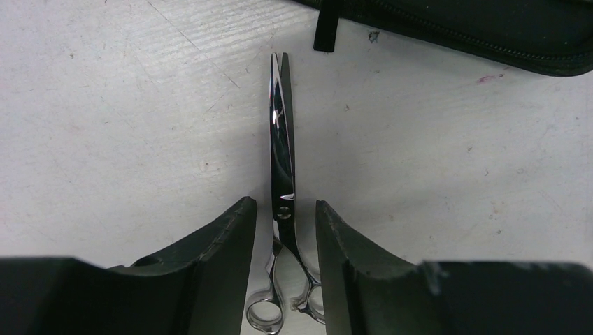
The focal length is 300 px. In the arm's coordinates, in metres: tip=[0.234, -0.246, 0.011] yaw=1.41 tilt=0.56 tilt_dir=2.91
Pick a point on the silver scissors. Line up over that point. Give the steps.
Silver scissors: at (280, 109)
Going straight down, the gripper lands at: (284, 205)
Error right in the picture ~ -0.002 m
Error up in the picture ~ 0.047 m
Picture right, in the arm's axes = (cos(yaw), sin(yaw)) = (cos(1.41), sin(1.41)) = (0.160, 0.987)
Picture up, in the arm's axes = (-sin(yaw), cos(yaw)) = (-0.987, 0.160)
Move = error right * picture right + error up * picture up = -0.002 * (0.160, 0.987) + 0.047 * (-0.987, 0.160) = (-0.047, 0.006) m
New position = tip + move = (0.234, -0.246) + (-0.047, 0.006) = (0.187, -0.240) m
Length of the move = sqrt((-0.047)**2 + 0.006**2) = 0.047 m
Lined up before moving (within 0.02 m)? 0.047 >= 0.02, so no
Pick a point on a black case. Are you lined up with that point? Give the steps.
Black case: at (532, 34)
Going straight down, the gripper lands at: (284, 205)
Error right in the picture ~ 0.094 m
Error up in the picture ~ 0.077 m
Picture right, in the arm's axes = (cos(yaw), sin(yaw)) = (cos(1.41), sin(1.41)) = (0.160, 0.987)
Picture up, in the arm's axes = (-sin(yaw), cos(yaw)) = (-0.987, 0.160)
Move = error right * picture right + error up * picture up = 0.094 * (0.160, 0.987) + 0.077 * (-0.987, 0.160) = (-0.061, 0.105) m
New position = tip + move = (0.234, -0.246) + (-0.061, 0.105) = (0.173, -0.141) m
Length of the move = sqrt((-0.061)**2 + 0.105**2) = 0.121 m
Lined up (within 0.02 m)? 0.121 >= 0.02, so no
